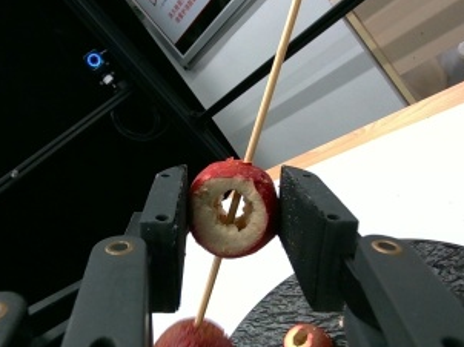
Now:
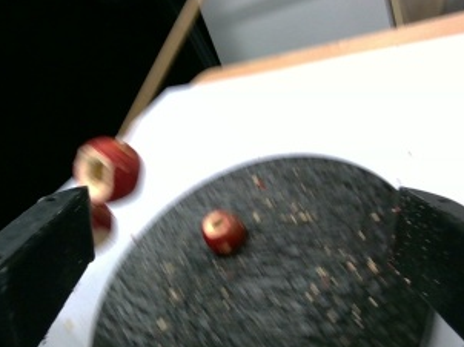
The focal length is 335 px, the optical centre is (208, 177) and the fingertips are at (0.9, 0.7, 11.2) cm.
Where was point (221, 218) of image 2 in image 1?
[305, 335]
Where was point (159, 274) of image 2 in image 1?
out of view
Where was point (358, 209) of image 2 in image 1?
out of view
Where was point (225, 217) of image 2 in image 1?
[309, 333]
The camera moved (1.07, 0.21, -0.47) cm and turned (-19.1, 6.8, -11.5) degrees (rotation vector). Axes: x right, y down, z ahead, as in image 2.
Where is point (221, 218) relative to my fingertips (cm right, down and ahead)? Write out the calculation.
In image 1: (305, 335)
Lens distortion: small
Without the rotation = (305, 335) rotated by (19.1, -6.8, 11.5) degrees = (237, 222)
Disparity in x = 237 - 221 = 16 px
Pixels from centre = 237 - 208 = 29 px
Depth = (focal length * move right - pixels from centre * move ahead) / disparity = (335 * 1.07 - 29 * (-0.47)) / 16 = (358.45 - (-13.63)) / 16 = 372.08 / 16 = 23.3 cm
Right of the camera = (x - centre x) * depth / focal length = (221 - 208) * 23.3 / 335 = 0.9 cm
Down from the camera = (y - centre y) * depth / focal length = (218 - 177) * 23.3 / 335 = 2.9 cm
Offset = (right, down, depth) - fingertips = (0.9, 2.9, 23.3) - (0.9, 0.7, 11.2) = (0.0, 2.2, 12.1) cm
Is that point where the fingertips would close? no
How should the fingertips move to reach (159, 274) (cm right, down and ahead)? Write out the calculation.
In image 1: out of view, so can't triangulate
Depth: about 24.9 cm
Right of the camera = (x - centre x) * depth / focal length = (159 - 208) * 24.9 / 335 = -3.6 cm
Down from the camera = (y - centre y) * depth / focal length = (274 - 177) * 24.9 / 335 = 7.2 cm
Offset = (right, down, depth) - fingertips = (-3.6, 7.2, 24.9) - (0.9, 0.7, 11.2) = (-4.5, 6.5, 13.7) cm
Is that point where the fingertips would close? no
